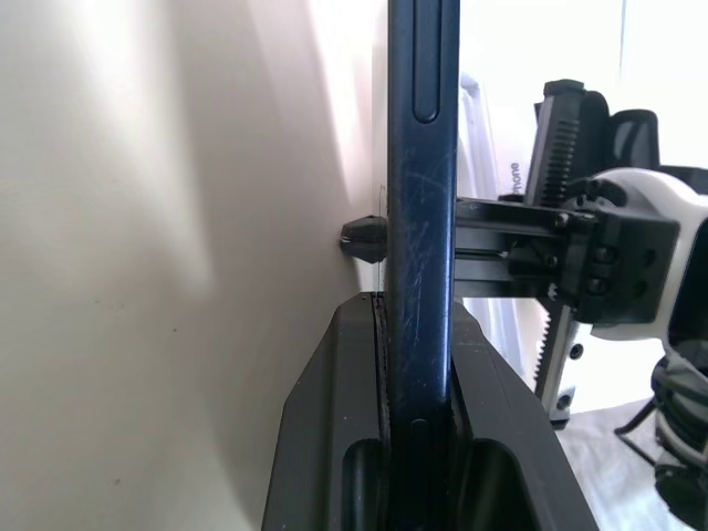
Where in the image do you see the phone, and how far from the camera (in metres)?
(423, 211), 0.061 metres

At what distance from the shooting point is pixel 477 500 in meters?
0.059

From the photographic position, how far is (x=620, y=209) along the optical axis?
13.2cm

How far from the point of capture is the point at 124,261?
8.0 centimetres

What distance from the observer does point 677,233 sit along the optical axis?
4.93 inches

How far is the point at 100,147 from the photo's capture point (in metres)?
0.079

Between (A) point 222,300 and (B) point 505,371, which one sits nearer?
(B) point 505,371

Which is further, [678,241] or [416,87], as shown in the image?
[678,241]

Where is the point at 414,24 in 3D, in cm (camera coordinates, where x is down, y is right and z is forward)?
(-3.4, 0.8, 6.1)

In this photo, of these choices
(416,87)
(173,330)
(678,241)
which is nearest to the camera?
(416,87)

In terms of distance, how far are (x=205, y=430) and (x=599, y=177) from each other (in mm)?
140

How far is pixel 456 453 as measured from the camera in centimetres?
5.8

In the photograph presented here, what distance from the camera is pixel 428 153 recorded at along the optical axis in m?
0.061

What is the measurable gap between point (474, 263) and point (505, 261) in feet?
0.035

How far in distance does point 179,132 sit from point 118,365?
1.96 inches

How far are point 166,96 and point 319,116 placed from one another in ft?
0.201

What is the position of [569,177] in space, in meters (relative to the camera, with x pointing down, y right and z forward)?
(-0.033, 0.079, 0.160)

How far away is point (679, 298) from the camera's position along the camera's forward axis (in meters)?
0.129
